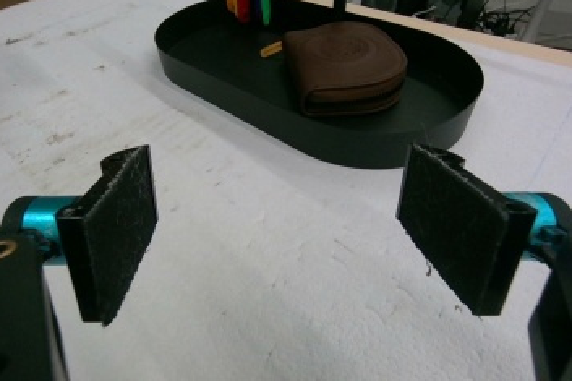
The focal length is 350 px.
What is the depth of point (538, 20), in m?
1.330
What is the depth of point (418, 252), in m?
0.181
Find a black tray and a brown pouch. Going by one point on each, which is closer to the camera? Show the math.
Black tray: at (208, 44), depth ≈ 37.4 cm
Brown pouch: at (345, 60), depth ≈ 26.4 cm
Comparison: 26.4 < 37.4
Answer: brown pouch
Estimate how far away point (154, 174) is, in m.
0.242
